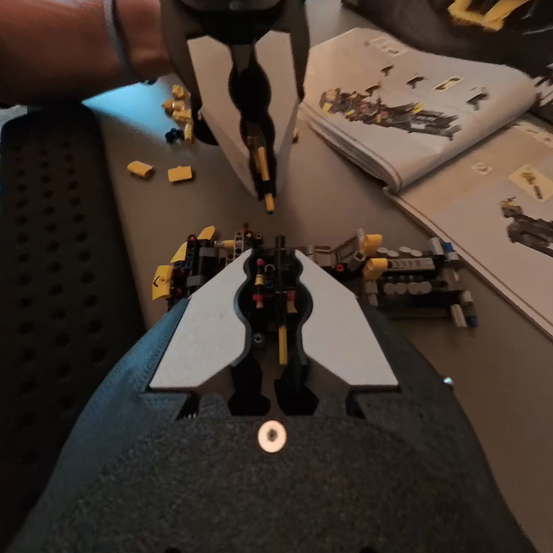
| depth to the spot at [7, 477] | 13.7 cm |
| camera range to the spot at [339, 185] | 23.8 cm |
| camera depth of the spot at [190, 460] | 4.6 cm |
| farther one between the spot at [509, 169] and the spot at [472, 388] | The spot at [509, 169] |
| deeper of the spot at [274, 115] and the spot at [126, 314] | The spot at [126, 314] |
